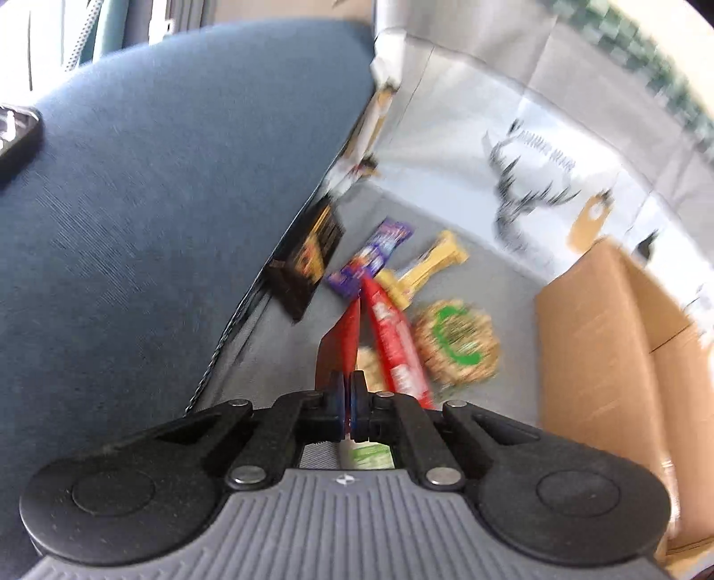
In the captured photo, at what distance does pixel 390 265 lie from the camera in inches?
12.85

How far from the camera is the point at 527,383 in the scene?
0.298 metres

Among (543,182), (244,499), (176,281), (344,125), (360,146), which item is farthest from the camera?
(543,182)

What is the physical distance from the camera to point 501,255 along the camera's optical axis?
0.404 m

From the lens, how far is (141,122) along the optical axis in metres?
0.104

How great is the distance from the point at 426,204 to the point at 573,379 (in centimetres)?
27.9

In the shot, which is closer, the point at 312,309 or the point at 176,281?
the point at 176,281

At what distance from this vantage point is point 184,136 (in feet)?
0.391

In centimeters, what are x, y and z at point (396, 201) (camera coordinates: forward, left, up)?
(39.5, -6.0, 11.9)

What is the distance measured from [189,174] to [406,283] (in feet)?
0.698

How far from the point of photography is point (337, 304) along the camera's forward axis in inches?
11.13

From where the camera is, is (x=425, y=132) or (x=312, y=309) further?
(x=425, y=132)

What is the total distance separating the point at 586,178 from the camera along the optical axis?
413mm

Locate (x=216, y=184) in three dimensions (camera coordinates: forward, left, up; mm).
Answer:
(132, 58, 50)

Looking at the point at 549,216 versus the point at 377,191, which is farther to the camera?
the point at 549,216

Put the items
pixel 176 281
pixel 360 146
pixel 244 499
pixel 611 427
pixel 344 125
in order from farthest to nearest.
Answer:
pixel 360 146 → pixel 344 125 → pixel 611 427 → pixel 176 281 → pixel 244 499

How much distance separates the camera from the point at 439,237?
0.352 meters

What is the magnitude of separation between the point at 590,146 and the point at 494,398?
445mm

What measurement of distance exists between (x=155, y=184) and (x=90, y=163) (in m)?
0.029

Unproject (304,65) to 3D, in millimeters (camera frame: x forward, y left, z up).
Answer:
(217, 35, 187)

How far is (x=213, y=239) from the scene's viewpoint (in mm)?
132

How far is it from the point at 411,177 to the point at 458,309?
241 mm

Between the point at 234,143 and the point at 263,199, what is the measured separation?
3.6cm
